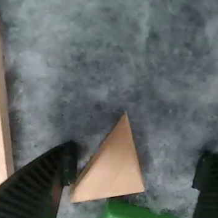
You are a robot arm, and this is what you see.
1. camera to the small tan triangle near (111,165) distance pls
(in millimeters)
Estimated at 112 mm.
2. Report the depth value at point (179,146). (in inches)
4.6 in.
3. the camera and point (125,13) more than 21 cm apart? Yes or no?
No
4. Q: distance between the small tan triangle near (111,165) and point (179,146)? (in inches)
approx 1.1 in
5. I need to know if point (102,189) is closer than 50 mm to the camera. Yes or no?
No
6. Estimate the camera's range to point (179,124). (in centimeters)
11.1 cm from the camera.
